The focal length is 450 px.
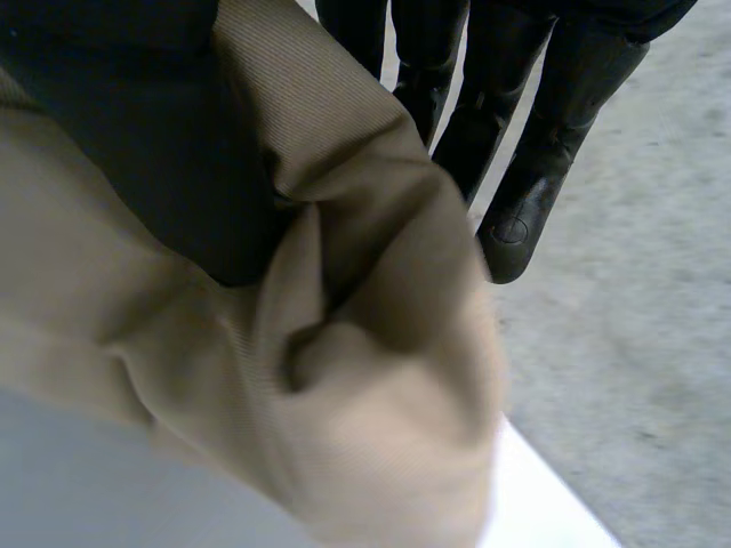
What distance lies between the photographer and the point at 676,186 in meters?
0.50

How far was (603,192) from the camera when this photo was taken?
522 millimetres

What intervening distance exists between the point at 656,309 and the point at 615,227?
10.2 cm

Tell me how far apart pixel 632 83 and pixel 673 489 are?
45.9 centimetres

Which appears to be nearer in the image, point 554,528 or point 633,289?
point 554,528

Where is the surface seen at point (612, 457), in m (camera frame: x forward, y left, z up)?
(0.514, -0.290, -0.216)

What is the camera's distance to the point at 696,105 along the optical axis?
1.614ft

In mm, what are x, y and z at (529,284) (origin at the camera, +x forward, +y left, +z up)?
(550, -205, -18)

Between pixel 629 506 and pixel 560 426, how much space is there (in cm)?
11.0

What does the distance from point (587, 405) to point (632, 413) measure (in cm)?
4.6

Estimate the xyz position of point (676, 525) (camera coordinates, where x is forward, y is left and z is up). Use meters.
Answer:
(0.491, -0.347, -0.281)

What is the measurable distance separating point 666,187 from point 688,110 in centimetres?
8.8

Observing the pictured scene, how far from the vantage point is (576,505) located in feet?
1.63

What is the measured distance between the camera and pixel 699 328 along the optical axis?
486 millimetres

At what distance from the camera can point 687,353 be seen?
49.0cm

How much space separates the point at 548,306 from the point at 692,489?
24.3cm

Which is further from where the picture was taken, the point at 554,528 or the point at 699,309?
the point at 699,309

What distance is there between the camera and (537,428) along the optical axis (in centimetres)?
54.4

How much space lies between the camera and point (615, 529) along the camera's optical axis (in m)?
0.51

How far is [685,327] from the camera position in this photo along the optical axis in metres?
0.49
